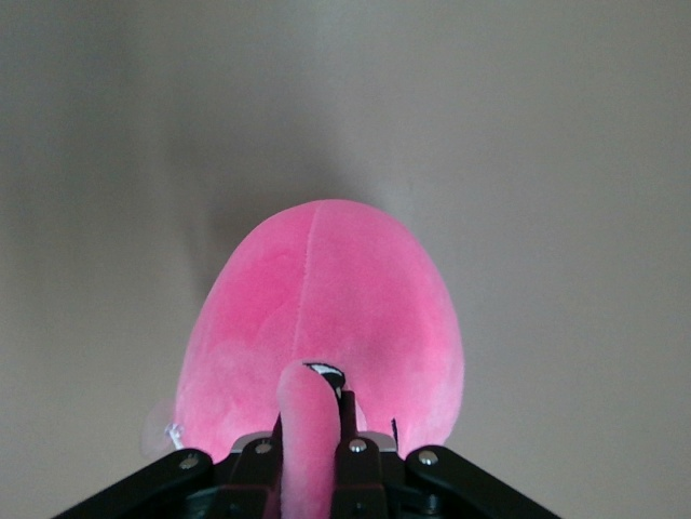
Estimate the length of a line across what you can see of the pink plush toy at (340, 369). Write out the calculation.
Real span ≈ 14.2 cm
Opposite edges: (217, 280), (441, 442)
Span in the image = √((441 - 217)² + (442 - 280)²) = 276 px
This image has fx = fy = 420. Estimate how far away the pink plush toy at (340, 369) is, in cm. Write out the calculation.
Depth = focal length × real span / span in the image = 420 × 14.2 / 276 = 21.6 cm
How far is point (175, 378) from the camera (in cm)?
34.2
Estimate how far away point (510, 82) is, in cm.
34.0
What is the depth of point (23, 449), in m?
0.340
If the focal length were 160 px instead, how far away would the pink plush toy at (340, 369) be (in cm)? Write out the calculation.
Depth = focal length × real span / span in the image = 160 × 14.2 / 276 = 8.2 cm
